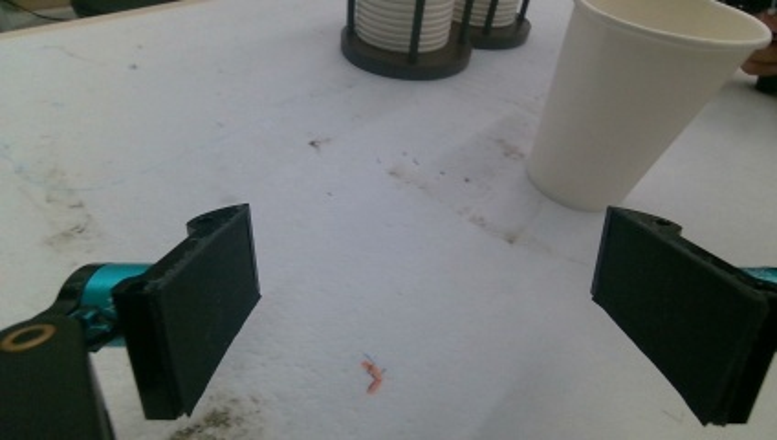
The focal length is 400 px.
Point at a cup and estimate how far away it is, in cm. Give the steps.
Location: (631, 101)
Edges: (566, 28), (679, 133)
Apparent size = sqrt((679 - 566)**2 + (133 - 28)**2) = 154 px
True size ~ 6.7 cm
Distance from the camera = focal length * true size / apparent size = 400 * 6.7 / 154 = 17.4 cm
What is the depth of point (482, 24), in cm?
35.6
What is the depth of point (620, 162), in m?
0.18
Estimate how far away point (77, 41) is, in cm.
29.3
